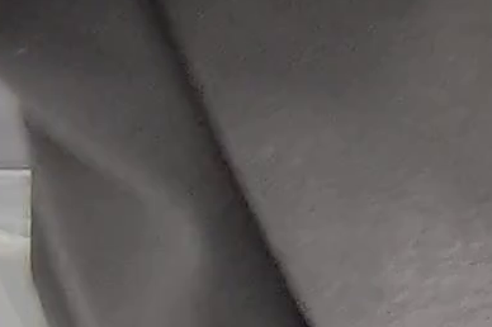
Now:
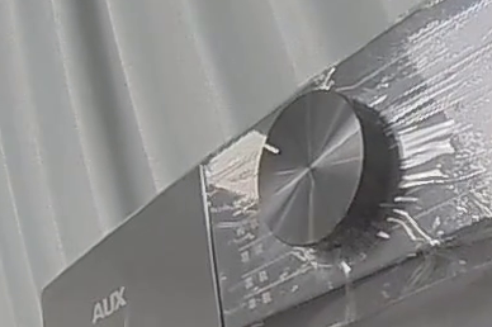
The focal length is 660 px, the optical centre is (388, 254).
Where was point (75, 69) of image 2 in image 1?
out of view
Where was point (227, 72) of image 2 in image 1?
out of view
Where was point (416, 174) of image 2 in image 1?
out of view
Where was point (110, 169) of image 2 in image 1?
out of view
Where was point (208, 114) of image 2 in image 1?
out of view
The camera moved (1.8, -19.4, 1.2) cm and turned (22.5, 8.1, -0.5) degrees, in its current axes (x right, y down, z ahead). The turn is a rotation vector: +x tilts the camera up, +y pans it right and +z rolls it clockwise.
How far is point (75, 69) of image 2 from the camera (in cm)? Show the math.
In image 1: out of view, so can't triangulate
Depth ≈ 121.5 cm
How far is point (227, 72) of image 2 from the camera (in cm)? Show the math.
In image 1: out of view, so can't triangulate
Depth ≈ 100.9 cm
